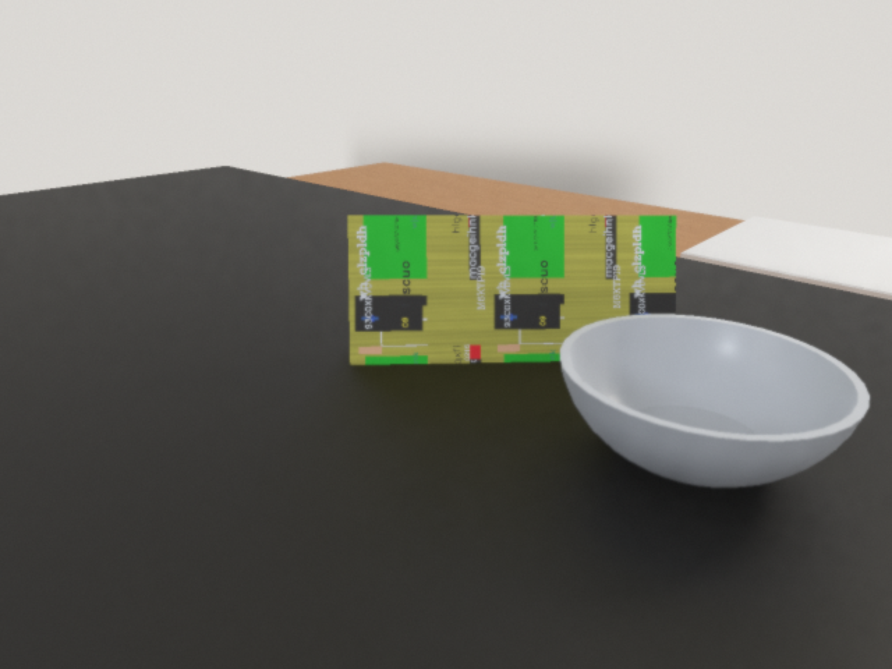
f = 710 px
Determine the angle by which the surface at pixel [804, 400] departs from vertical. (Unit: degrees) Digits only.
34
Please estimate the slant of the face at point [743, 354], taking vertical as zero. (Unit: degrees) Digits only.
25
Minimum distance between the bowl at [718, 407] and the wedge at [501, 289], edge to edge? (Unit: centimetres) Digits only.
3.5
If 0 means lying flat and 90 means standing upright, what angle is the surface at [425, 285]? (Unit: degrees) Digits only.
71
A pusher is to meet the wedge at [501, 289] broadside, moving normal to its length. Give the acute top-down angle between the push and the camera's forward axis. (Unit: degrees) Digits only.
5
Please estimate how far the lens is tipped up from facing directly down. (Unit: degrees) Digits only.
67
